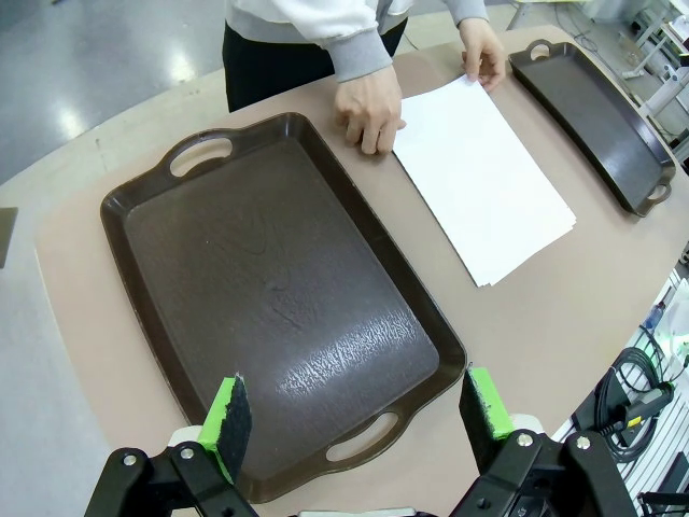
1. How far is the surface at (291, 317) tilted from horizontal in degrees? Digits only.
1
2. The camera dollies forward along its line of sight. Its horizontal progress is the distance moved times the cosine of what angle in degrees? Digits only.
68
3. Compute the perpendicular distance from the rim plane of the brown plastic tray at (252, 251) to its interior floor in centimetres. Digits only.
2.0
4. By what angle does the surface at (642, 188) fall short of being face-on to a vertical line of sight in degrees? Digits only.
1
